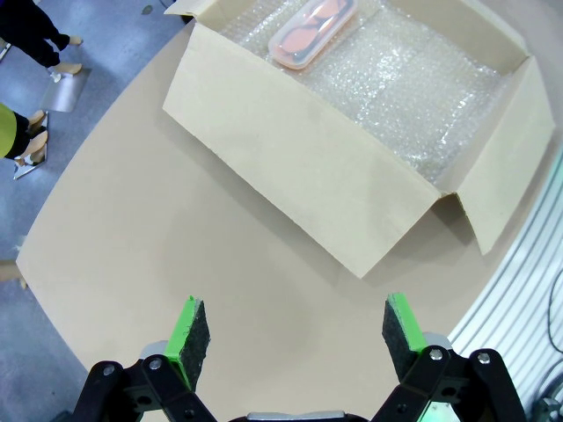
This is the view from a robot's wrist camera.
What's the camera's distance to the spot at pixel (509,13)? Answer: 0.389 meters
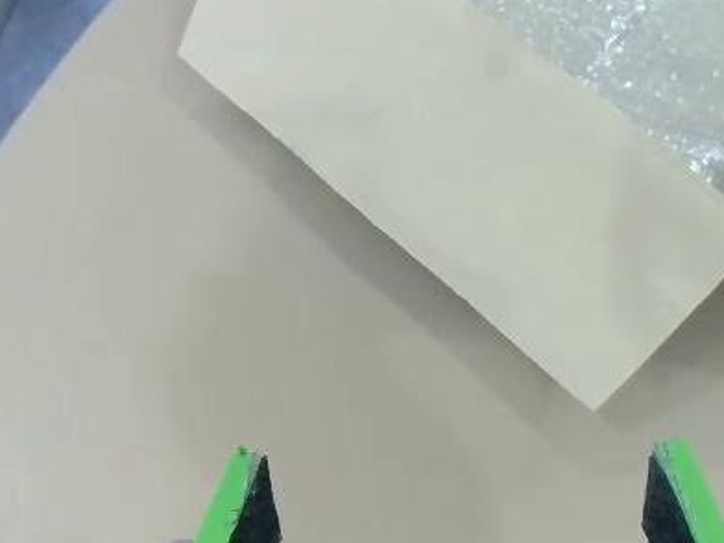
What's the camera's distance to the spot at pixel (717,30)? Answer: 0.368 meters
